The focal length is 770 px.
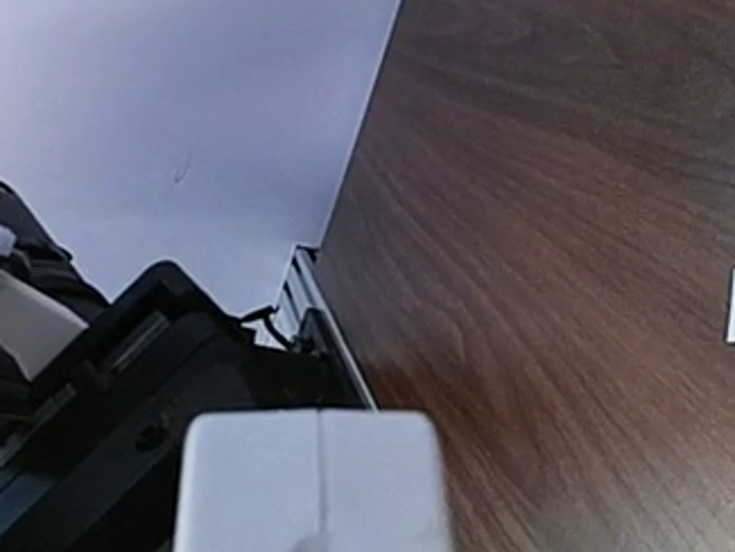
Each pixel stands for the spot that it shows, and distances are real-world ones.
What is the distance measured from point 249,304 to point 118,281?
0.467 feet

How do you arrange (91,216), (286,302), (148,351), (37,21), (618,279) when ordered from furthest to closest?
1. (286,302)
2. (91,216)
3. (37,21)
4. (618,279)
5. (148,351)

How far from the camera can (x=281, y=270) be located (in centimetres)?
80.5

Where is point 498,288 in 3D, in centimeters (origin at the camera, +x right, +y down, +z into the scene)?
(7.2, 0.7, 42.2)

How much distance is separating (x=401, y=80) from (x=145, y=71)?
24.6 cm

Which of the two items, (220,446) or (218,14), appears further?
(218,14)

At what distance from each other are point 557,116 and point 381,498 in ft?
1.161

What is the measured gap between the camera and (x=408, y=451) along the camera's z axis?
8.1cm

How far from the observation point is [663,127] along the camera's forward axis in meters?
0.315

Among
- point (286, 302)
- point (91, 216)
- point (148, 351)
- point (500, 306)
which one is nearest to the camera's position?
point (148, 351)

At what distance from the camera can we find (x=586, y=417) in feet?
1.080

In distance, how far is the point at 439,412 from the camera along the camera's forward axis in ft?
1.489

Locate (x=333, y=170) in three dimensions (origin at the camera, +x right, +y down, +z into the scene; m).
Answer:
(-0.034, -0.106, 0.769)

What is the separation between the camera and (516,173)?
0.429 meters

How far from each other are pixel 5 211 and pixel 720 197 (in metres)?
0.256

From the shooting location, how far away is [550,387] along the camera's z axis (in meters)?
0.359

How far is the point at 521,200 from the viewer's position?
1.369 ft

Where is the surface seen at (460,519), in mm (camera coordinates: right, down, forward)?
(52, 134, 408)

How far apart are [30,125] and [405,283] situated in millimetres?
405

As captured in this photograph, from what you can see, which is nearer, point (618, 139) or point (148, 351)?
point (148, 351)

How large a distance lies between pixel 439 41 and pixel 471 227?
0.175 m

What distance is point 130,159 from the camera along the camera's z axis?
71.6 centimetres

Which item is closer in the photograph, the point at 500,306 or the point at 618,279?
the point at 618,279
